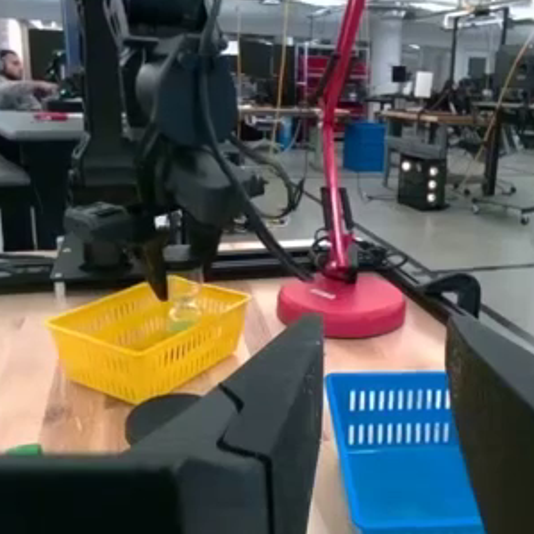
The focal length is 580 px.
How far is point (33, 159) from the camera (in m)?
1.091
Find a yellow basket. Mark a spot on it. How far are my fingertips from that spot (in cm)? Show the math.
Where the fingertips would meet: pixel (387, 341), depth: about 10.9 cm
Yellow basket: pixel (134, 361), depth: about 44.1 cm
Ahead = object depth - fingertip depth = 44.1 - 10.9 = 33.2 cm
Right of the fingertips: about -16.1 cm
Down from the fingertips: about 7.2 cm
Distance = sqrt(ahead^2 + right^2 + down^2) = sqrt(33.2^2 + (-16.1)^2 + 7.2^2) = 37.6 cm
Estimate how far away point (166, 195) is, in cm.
47.1
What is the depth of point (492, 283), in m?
3.432
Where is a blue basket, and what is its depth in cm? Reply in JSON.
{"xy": [411, 502], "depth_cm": 36.9}
